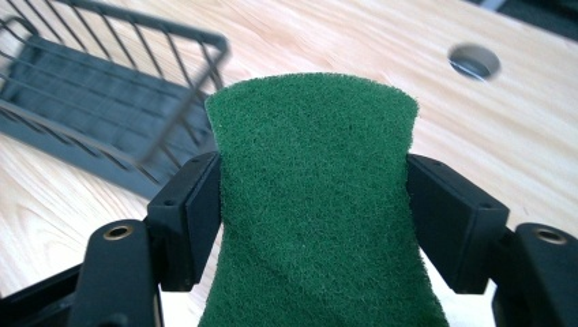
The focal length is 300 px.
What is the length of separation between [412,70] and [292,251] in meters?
0.279

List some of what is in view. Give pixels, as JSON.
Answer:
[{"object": "wire basket", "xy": [102, 102]}]

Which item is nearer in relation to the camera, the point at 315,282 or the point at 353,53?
the point at 315,282

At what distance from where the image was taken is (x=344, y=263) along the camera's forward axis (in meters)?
0.081

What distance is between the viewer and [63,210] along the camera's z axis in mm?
238

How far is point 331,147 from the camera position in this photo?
91mm

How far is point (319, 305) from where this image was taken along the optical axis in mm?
77

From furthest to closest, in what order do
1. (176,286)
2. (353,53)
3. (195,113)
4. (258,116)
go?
(353,53) > (195,113) > (258,116) > (176,286)

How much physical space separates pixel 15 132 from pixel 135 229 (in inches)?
11.37

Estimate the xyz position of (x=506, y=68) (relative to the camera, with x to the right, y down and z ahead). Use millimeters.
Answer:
(222, -96, 300)

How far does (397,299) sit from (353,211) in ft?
0.084

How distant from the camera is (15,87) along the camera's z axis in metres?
0.265

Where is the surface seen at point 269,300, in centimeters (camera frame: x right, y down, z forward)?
(-0.5, 3.7, 7.9)

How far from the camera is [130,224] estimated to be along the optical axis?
0.221ft

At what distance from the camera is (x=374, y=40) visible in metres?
0.322

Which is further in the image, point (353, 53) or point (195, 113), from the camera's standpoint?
point (353, 53)

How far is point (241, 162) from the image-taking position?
9.2 cm
